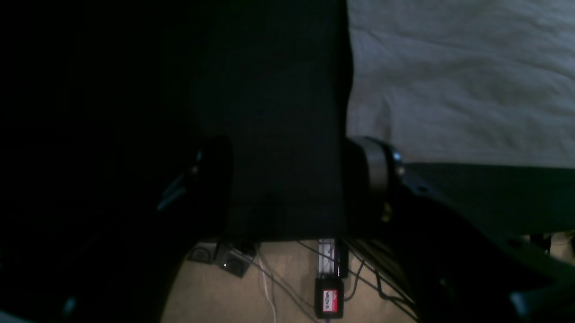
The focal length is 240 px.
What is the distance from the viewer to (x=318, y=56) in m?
0.194

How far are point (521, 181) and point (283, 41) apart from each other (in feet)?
0.768

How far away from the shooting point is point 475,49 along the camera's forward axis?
0.206 meters

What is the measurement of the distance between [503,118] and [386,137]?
10.8 centimetres

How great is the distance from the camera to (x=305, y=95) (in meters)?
0.193

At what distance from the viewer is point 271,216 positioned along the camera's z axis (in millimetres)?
191

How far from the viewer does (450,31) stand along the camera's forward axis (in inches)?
8.06

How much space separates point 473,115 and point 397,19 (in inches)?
4.06

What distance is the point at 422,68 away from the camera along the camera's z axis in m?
0.201

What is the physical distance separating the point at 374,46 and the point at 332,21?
39 millimetres

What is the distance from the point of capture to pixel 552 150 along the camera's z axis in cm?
21.1

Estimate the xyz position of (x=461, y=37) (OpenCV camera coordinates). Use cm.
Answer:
(14.4, -10.7, 20.5)

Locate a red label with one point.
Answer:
(329, 301)

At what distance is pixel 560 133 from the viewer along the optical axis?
21.3cm

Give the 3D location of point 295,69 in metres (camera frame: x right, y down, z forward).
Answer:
(0.003, -0.075, 0.193)
